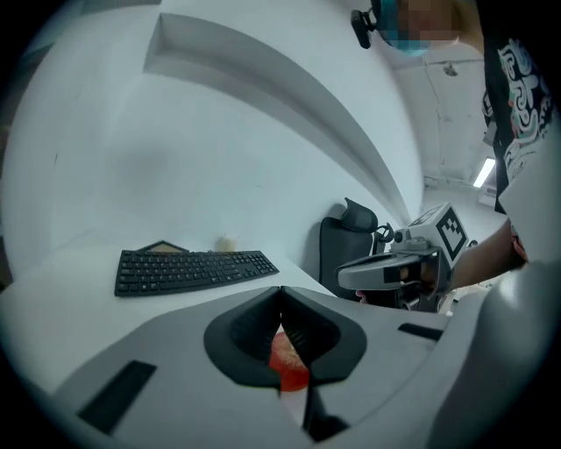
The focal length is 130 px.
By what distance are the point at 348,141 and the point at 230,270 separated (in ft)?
2.90

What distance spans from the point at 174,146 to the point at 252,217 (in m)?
0.38

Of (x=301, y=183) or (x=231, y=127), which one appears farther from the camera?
(x=301, y=183)

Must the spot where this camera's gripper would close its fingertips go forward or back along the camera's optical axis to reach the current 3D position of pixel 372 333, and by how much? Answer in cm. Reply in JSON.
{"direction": "back", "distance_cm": 7.0}

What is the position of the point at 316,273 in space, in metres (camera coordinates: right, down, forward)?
(0.235, 0.329, 0.828)

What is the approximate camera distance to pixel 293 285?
41.9cm

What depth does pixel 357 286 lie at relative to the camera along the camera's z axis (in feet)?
0.42

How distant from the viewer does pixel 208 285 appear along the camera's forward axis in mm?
271

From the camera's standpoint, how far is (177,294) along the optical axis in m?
0.22

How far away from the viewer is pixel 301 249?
2.336 feet

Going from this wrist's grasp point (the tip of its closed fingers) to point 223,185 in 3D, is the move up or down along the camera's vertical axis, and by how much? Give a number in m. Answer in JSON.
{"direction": "up", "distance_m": 0.189}

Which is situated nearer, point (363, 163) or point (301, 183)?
point (301, 183)

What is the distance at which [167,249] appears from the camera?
35.0 cm

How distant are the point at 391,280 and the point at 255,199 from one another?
486 millimetres

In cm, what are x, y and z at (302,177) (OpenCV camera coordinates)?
(10.6, -21.7, 60.3)

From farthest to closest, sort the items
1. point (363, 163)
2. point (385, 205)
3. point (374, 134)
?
point (385, 205)
point (363, 163)
point (374, 134)

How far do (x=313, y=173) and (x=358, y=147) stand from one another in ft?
1.27

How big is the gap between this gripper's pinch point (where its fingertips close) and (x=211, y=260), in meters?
0.32

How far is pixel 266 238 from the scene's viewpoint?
584 millimetres

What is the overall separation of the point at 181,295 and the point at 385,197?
5.487ft

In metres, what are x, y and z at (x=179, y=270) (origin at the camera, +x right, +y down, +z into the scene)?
(-0.239, 0.112, 0.259)

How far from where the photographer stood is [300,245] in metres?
0.70

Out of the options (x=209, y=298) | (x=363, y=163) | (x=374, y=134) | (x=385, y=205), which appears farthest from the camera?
(x=385, y=205)

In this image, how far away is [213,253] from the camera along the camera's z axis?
377 millimetres

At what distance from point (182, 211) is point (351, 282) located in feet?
1.65

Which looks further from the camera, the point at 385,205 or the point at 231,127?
the point at 385,205

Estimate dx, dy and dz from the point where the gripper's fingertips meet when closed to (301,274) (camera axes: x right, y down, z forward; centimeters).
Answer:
(8.0, 15.8, 40.7)
